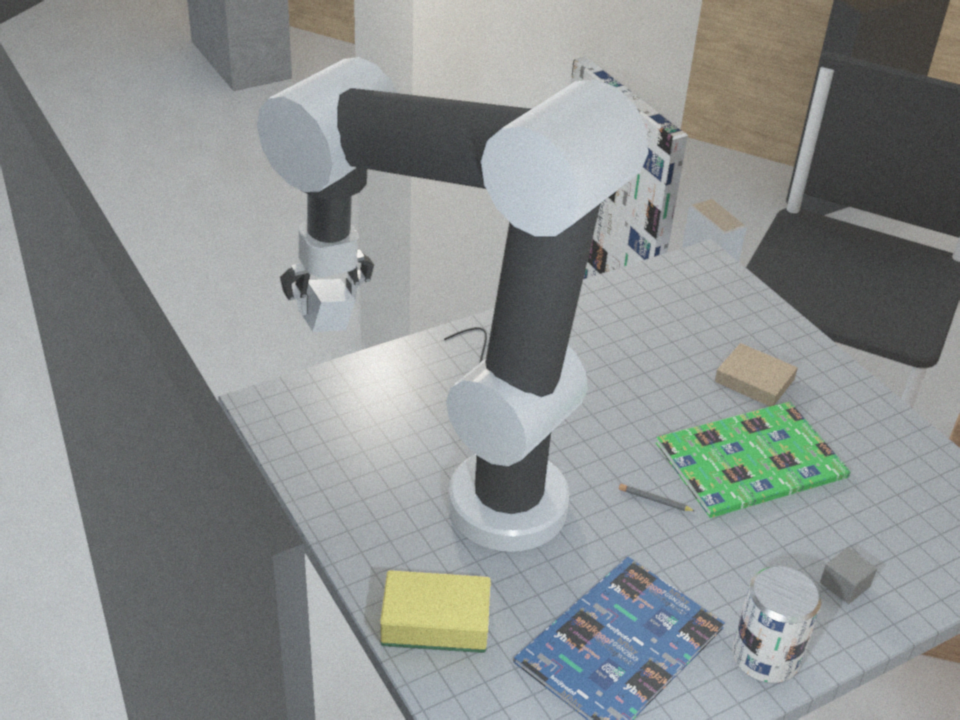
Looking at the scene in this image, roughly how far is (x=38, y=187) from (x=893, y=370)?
2.563 m

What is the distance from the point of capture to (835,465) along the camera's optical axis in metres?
1.598

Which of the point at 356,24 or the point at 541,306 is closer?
the point at 541,306

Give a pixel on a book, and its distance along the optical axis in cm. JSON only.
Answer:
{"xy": [751, 459], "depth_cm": 160.0}

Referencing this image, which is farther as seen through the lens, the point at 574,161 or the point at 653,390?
the point at 653,390

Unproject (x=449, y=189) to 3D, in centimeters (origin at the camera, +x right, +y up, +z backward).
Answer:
(-6.6, 36.6, -274.0)

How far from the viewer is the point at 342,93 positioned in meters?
1.337

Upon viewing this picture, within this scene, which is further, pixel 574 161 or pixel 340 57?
pixel 340 57

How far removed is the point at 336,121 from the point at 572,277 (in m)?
0.299

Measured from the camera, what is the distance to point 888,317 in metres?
2.656

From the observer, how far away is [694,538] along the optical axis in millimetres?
1509

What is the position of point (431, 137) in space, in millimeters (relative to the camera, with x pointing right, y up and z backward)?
(-47, 217, -1242)

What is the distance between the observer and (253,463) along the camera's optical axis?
0.805 metres

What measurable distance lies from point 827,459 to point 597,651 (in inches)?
17.16

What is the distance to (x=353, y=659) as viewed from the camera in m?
2.496

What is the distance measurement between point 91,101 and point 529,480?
3.104 m

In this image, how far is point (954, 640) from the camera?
2515 mm

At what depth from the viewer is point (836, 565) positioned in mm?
1440

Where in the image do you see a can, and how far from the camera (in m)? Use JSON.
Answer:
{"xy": [776, 624], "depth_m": 1.292}
